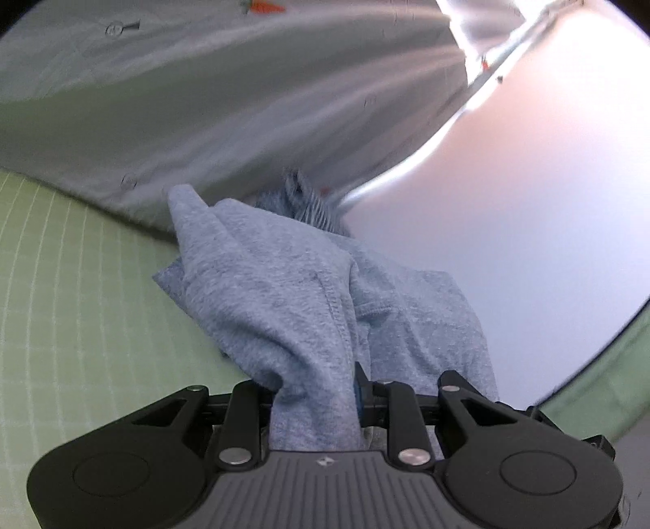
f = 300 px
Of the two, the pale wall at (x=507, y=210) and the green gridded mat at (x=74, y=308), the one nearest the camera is the green gridded mat.
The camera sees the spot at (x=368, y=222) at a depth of 714mm.
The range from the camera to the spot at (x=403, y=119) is 593mm.
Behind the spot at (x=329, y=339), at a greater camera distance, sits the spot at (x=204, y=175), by 386mm.
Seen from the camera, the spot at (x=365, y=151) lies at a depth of 633mm.
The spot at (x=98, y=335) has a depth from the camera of 297mm.
